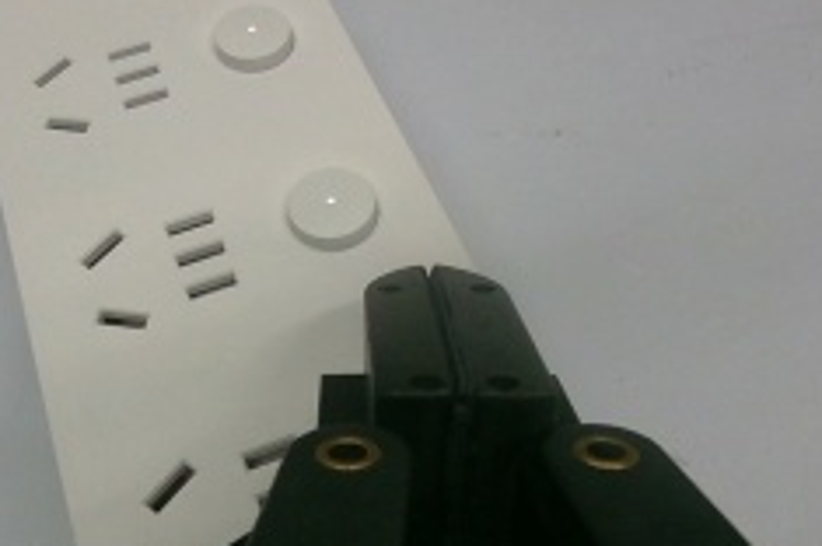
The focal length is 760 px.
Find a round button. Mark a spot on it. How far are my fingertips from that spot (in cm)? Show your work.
Where the fingertips would meet: pixel (442, 388), depth ≈ 11.2 cm
Round button: pixel (253, 33), depth ≈ 14.5 cm
Ahead = object depth − fingertip depth = 14.5 − 11.2 = 3.3 cm
Right of the fingertips ≈ -3.3 cm
Down from the fingertips ≈ -6.7 cm
Total distance = √(ahead² + right² + down²) = √(3.3² + (-3.3)² + (-6.7)²) = 8.2 cm
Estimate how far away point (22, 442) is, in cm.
14.3
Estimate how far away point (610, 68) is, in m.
0.181
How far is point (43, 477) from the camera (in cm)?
13.9
